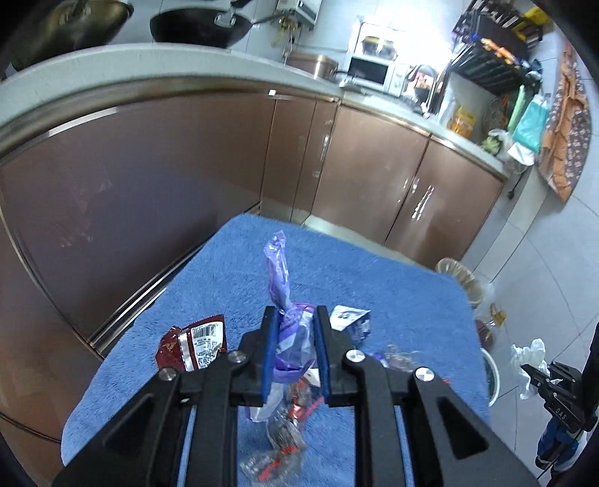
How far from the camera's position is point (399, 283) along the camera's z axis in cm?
43.0

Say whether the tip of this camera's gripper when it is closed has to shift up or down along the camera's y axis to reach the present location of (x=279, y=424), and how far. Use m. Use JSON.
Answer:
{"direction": "down", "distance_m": 0.147}

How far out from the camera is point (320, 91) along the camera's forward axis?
642 mm

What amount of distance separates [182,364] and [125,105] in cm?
31.2

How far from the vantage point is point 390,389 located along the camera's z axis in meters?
0.062

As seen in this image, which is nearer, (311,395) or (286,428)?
(286,428)

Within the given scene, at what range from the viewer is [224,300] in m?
0.326

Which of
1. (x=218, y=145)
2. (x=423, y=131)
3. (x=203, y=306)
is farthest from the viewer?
(x=423, y=131)

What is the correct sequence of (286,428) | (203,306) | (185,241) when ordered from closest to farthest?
1. (286,428)
2. (203,306)
3. (185,241)

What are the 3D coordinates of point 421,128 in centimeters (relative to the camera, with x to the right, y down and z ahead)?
(56.2, -55.8, 81.5)

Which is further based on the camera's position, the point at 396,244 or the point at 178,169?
the point at 396,244

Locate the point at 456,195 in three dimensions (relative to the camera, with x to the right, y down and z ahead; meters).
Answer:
(0.773, -0.274, 0.898)

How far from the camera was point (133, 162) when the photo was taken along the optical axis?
232 mm

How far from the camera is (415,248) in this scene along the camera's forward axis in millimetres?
1145

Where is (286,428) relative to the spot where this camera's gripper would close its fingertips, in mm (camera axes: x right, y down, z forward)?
(-10, 149, 58)

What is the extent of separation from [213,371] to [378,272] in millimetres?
422

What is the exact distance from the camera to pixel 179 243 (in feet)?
1.321

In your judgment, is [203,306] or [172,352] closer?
[172,352]

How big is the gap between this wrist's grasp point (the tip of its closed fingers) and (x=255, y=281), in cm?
24.6

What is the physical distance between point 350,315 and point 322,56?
1409 millimetres

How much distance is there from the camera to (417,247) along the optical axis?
3.736 feet

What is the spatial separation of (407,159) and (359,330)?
94.2 cm

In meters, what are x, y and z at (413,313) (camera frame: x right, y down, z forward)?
(0.214, 0.113, 0.375)

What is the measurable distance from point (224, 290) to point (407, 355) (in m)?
0.292

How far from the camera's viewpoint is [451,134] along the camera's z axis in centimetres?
75.8

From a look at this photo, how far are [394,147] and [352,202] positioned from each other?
37.4 cm

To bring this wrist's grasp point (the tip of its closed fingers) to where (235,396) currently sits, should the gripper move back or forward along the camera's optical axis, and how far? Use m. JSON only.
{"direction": "back", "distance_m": 0.069}
